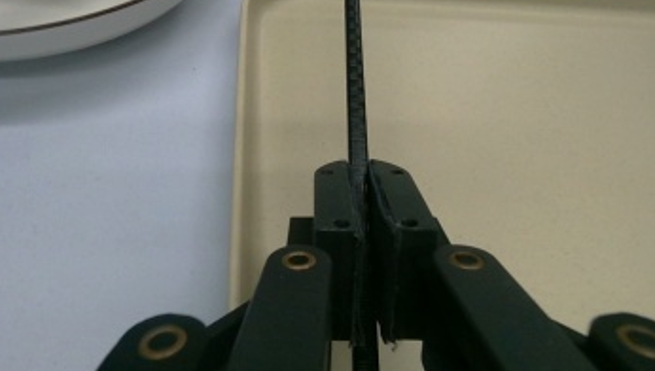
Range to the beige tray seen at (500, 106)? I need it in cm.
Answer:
17.7 centimetres
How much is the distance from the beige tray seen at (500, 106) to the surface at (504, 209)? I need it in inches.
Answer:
2.1 inches
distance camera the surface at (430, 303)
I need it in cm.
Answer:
7.4 centimetres
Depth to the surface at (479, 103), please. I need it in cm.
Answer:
17.6 centimetres
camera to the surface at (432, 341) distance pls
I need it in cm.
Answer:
7.4 centimetres
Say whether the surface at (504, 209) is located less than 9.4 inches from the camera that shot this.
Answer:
yes
